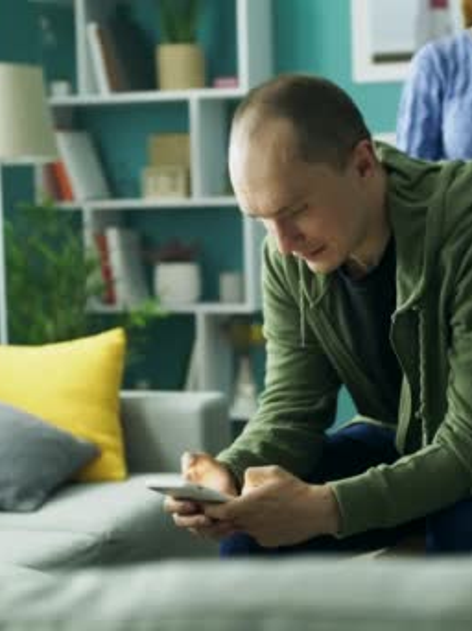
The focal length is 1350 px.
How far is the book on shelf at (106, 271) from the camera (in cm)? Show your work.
Endpoints: (100, 232), (110, 304)
Actual size: about 25.2 cm
Size in pixels = sqrt((110 - 100)^2 + (304 - 232)^2) = 73 px
Depth = focal length * actual size / size in pixels = 1350 * 25.2 / 73 = 466.0 cm
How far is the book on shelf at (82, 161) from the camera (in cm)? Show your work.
Endpoints: (70, 130), (92, 199)
Actual size: about 25.6 cm
Size in pixels = sqrt((92 - 70)^2 + (199 - 130)^2) = 72 px
Depth = focal length * actual size / size in pixels = 1350 * 25.6 / 72 = 480.0 cm
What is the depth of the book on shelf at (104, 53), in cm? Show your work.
Endpoints: (96, 22), (114, 92)
Actual size: about 24.9 cm
Size in pixels = sqrt((114 - 96)^2 + (92 - 22)^2) = 72 px
Depth = focal length * actual size / size in pixels = 1350 * 24.9 / 72 = 466.9 cm
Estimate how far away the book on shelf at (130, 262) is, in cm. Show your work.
Endpoints: (120, 227), (134, 307)
Actual size: about 28.1 cm
Size in pixels = sqrt((134 - 120)^2 + (307 - 227)^2) = 81 px
Depth = focal length * actual size / size in pixels = 1350 * 28.1 / 81 = 468.3 cm
